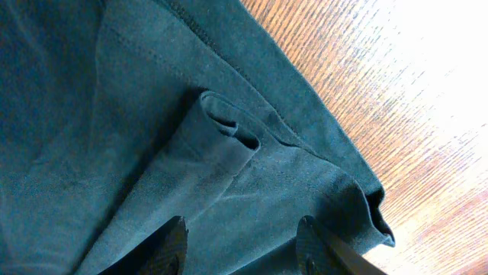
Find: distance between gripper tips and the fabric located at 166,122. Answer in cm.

My estimate: 7.7 cm.

